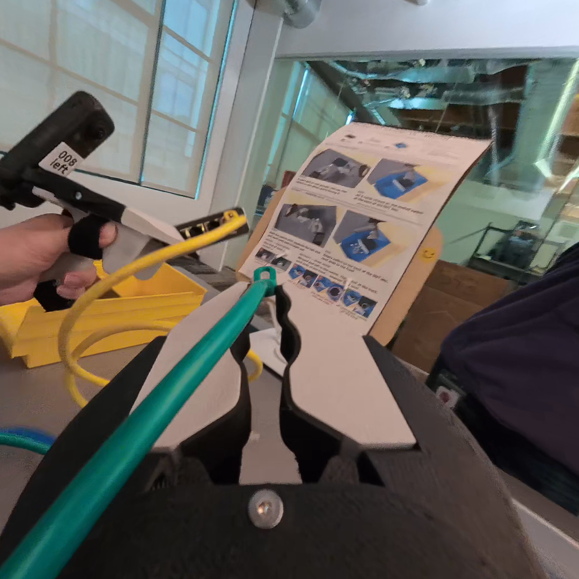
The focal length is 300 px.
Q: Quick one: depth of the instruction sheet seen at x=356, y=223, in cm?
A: 53.1 centimeters
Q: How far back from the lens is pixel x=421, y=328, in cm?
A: 268.9 centimeters
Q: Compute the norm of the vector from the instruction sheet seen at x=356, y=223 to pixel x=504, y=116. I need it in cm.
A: 524.5 centimeters
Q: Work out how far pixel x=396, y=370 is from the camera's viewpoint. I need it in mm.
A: 84 millimeters
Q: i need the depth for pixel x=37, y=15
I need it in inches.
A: 80.2 inches
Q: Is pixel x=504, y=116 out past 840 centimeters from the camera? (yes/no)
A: no
